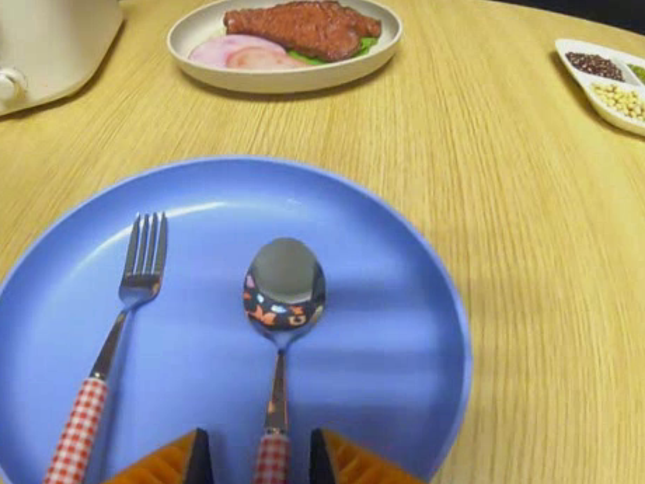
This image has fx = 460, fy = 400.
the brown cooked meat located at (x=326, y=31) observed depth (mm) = 358
